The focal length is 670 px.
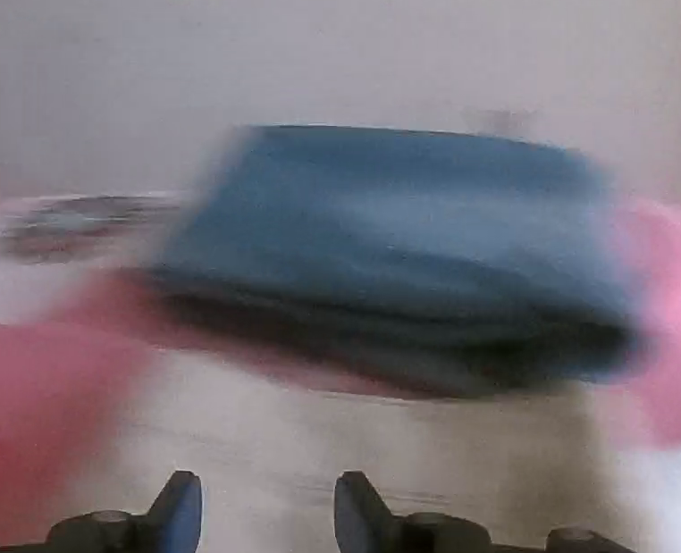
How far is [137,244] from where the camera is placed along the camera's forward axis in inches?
16.68

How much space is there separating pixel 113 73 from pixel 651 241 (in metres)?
1.173

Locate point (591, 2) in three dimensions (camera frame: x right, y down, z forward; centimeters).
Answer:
(42.7, -46.4, 100.3)

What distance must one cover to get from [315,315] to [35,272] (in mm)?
233

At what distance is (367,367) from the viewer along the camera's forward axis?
0.832 feet

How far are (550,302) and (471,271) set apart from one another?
3.9 centimetres

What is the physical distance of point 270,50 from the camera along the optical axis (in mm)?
1181

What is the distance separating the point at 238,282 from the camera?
0.282m

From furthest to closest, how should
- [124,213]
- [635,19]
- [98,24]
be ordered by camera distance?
[98,24], [635,19], [124,213]

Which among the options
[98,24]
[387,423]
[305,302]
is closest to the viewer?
[387,423]

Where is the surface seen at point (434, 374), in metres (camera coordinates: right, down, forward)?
(0.035, 0.036, 0.243)

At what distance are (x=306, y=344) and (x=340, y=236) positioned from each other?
0.059m

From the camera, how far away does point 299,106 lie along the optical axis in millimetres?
1226

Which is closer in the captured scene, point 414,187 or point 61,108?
point 414,187

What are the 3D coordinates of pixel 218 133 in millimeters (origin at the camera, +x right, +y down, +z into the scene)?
(-236, -286, 1291)

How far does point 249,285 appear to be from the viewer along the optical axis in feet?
0.921

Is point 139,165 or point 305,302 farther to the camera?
point 139,165

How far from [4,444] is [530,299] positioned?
231mm

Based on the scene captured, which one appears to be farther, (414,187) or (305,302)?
(414,187)

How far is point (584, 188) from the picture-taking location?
0.347 m

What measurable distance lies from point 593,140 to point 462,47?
0.282m

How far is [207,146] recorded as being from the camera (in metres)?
1.311

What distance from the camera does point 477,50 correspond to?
1.097 metres
